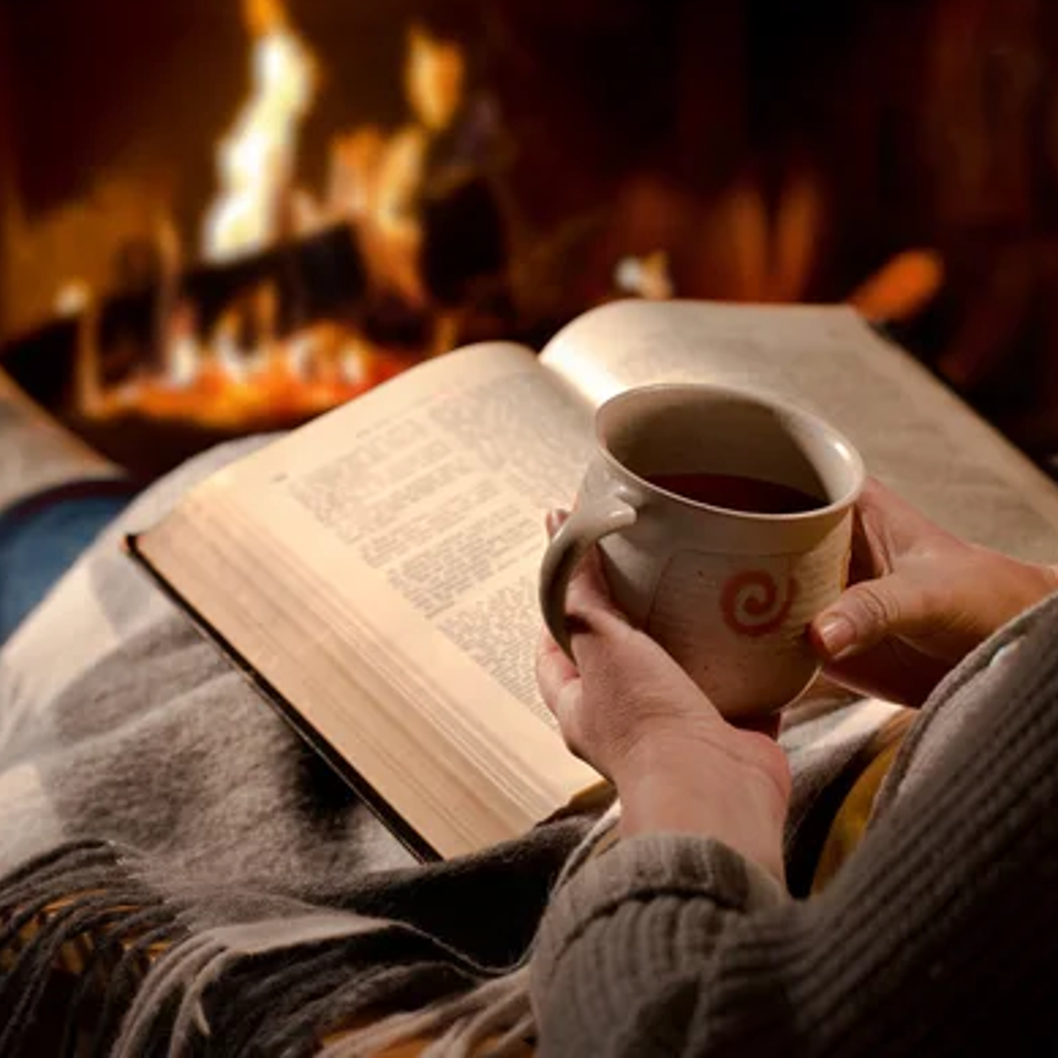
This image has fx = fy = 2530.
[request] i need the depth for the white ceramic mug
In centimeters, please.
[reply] About 83.3cm from the camera.
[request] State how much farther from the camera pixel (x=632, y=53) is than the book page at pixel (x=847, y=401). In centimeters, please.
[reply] 75.1cm, approximately.
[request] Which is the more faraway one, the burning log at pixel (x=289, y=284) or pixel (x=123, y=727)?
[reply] Farther: the burning log at pixel (x=289, y=284)
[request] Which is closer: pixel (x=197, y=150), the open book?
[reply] The open book is closer to the camera.
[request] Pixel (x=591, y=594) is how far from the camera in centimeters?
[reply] About 86.2cm from the camera.
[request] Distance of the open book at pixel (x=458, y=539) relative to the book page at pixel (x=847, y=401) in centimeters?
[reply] Roughly 23.6cm in a straight line.
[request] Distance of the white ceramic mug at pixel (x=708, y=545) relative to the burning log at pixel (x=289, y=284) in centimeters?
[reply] Roughly 111.6cm in a straight line.
